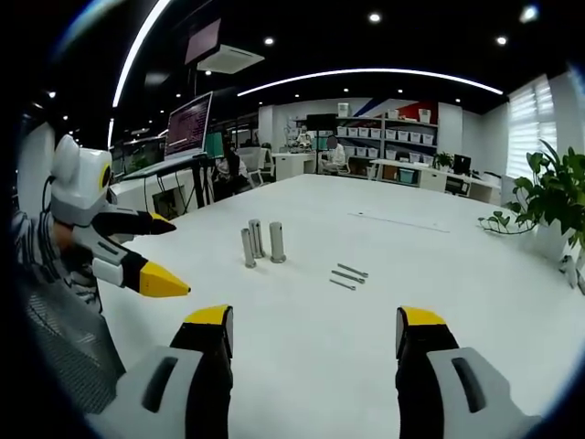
depth gap the surface at [189, 148] vs the surface at [261, 294]:
36.8 cm.
nearer the camera, the surface at [372, 115] or the surface at [341, 212]:
The surface at [341, 212].
the surface at [367, 301] compared to the surface at [338, 374], nearer:
The surface at [338, 374].
the surface at [319, 101] depth (from camera):
513.4 cm.
